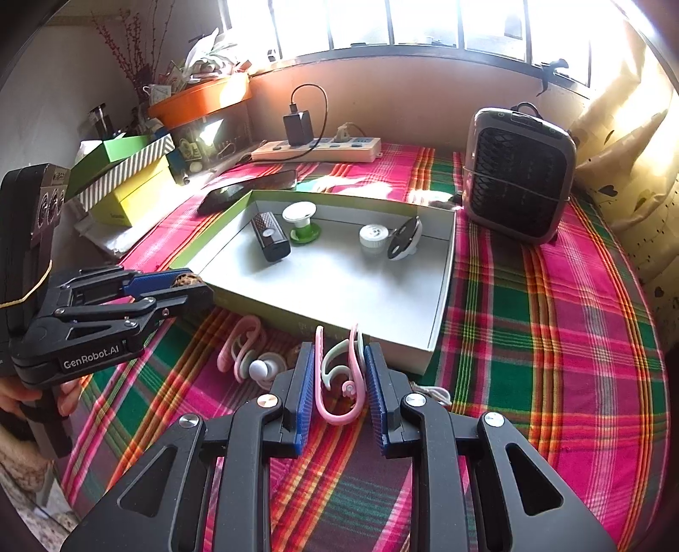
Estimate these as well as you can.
**From the camera's angle, does the pink-and-white ear hook at (354, 386) head right if it's pushed at the black phone at (220, 198)?**
No

**If the pink-and-white ear hook at (354, 386) and the black phone at (220, 198) swapped places, would the pink-and-white ear hook at (354, 386) look smaller to the camera afterward?**
Yes

**With view-space z negative in front of the camera, would the pink-and-white ear hook at (354, 386) or the white cap at (373, 236) have a z of smaller magnitude? Answer the pink-and-white ear hook at (354, 386) or the white cap at (373, 236).**
The pink-and-white ear hook

**If you were moving the black phone at (220, 198) instead, would you move it left or right, as the camera sees it, to put it dead centre?**
Right

